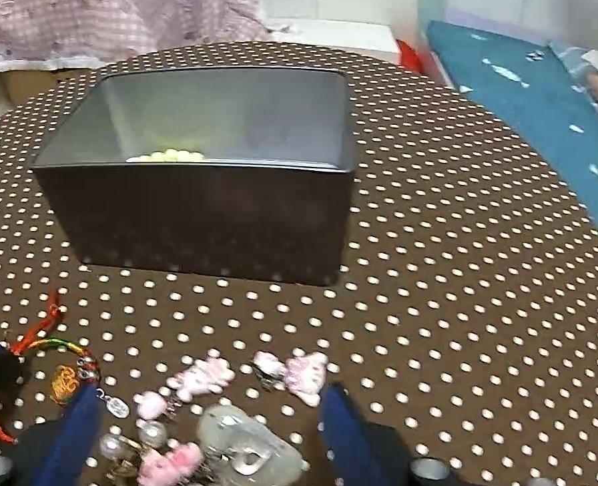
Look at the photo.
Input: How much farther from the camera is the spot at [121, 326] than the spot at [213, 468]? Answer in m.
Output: The spot at [121, 326] sits 0.049 metres further back.
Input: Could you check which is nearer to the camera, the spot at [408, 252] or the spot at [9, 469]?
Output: The nearer one is the spot at [9, 469].
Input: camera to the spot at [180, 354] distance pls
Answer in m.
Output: Roughly 0.170 metres.
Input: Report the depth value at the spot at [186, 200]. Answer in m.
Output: 0.163 metres, roughly.
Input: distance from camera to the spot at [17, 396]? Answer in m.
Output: The camera is 0.147 metres from the spot at [17, 396].
